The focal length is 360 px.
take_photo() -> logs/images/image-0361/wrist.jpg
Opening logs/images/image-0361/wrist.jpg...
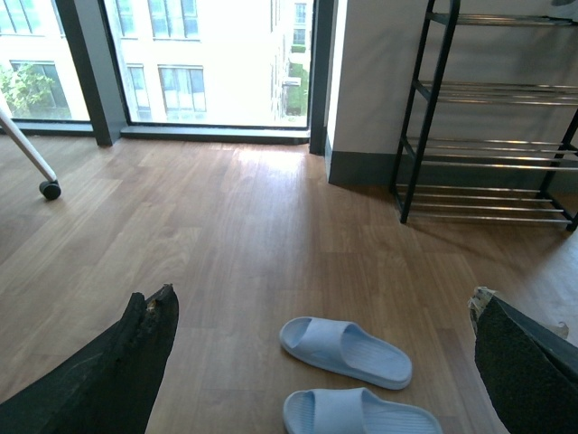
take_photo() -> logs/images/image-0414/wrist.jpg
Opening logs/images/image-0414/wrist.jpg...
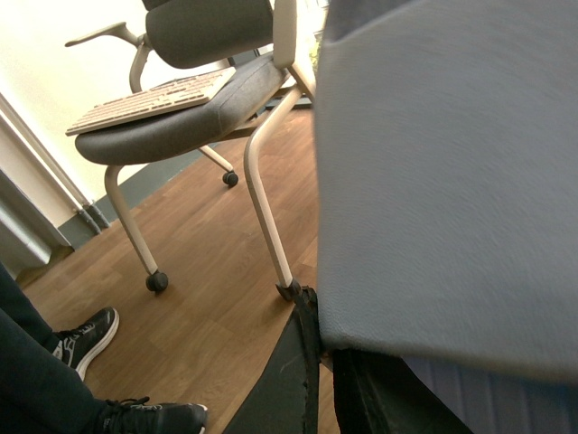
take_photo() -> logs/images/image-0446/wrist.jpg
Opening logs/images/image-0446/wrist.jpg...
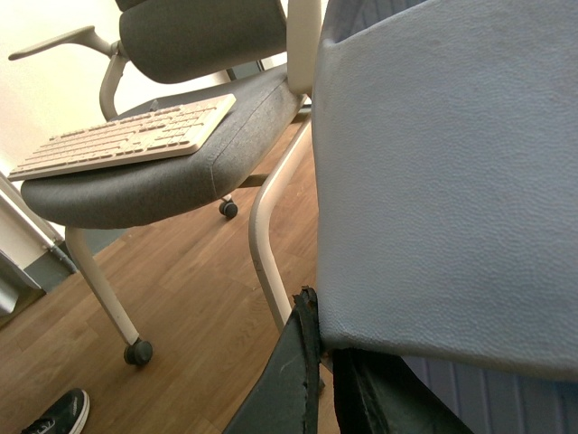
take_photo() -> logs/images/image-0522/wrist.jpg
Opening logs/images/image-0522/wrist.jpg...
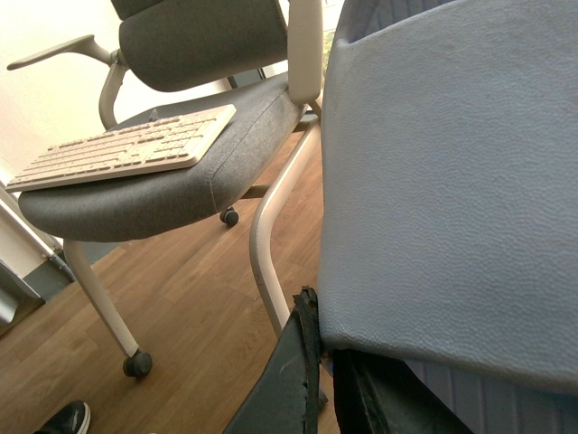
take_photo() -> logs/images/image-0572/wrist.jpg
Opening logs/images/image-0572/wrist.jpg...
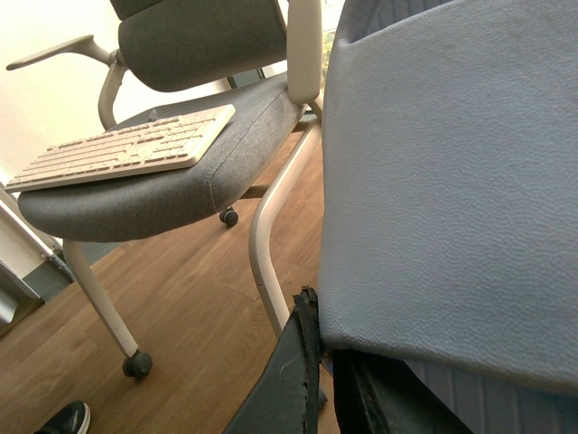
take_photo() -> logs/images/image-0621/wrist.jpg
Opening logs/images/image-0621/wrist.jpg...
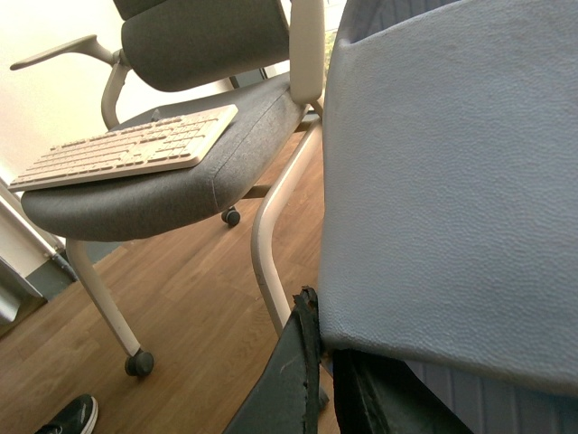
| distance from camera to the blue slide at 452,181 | 7 cm |
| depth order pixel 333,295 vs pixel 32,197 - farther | pixel 32,197 |
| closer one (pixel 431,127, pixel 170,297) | pixel 431,127 |
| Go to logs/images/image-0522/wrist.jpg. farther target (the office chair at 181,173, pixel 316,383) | the office chair at 181,173 |
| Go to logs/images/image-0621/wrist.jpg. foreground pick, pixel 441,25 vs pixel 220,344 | pixel 441,25 |
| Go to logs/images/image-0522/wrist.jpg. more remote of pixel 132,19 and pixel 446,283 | pixel 132,19 |
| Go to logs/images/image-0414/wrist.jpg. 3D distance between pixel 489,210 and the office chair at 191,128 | 63 cm |
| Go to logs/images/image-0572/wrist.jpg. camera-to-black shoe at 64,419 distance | 77 cm |
